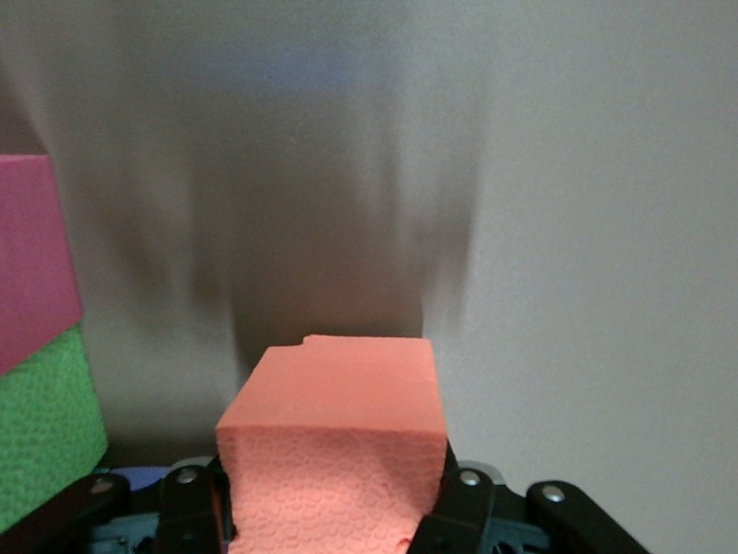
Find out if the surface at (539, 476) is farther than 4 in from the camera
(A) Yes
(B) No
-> A
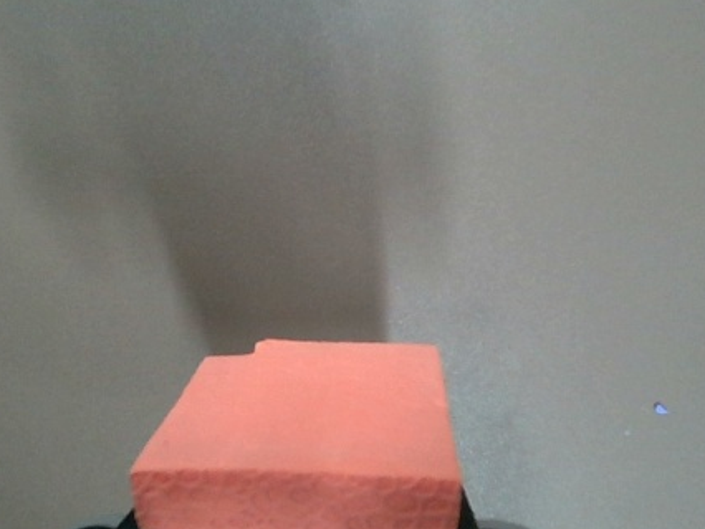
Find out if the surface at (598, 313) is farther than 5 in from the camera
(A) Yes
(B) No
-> A
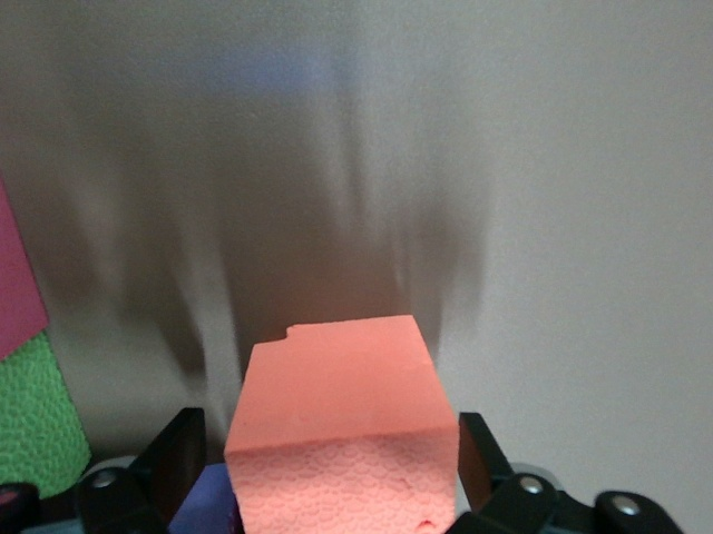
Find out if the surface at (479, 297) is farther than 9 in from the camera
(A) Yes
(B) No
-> B
